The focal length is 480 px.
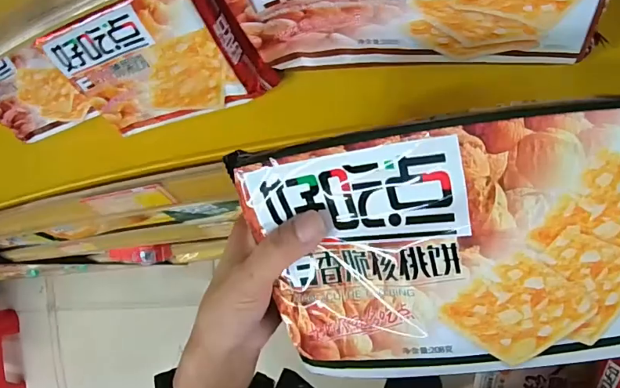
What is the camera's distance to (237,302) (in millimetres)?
255

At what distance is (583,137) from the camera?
0.567 ft

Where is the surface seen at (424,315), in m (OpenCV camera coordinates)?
(0.056, 0.061, 0.229)

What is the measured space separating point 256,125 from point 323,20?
0.299ft

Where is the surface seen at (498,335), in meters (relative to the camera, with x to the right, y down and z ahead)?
(0.093, 0.070, 0.219)

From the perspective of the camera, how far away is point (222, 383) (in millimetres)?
282

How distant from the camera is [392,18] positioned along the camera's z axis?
27.2 centimetres

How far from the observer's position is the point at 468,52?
29.1 cm

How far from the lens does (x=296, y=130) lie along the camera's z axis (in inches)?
13.03

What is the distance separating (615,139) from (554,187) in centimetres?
3.4

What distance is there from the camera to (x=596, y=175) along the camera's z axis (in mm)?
174

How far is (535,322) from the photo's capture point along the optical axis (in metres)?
0.211

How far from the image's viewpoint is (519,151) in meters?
0.187

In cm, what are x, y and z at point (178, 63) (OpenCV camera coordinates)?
(-9.0, -8.7, 30.7)
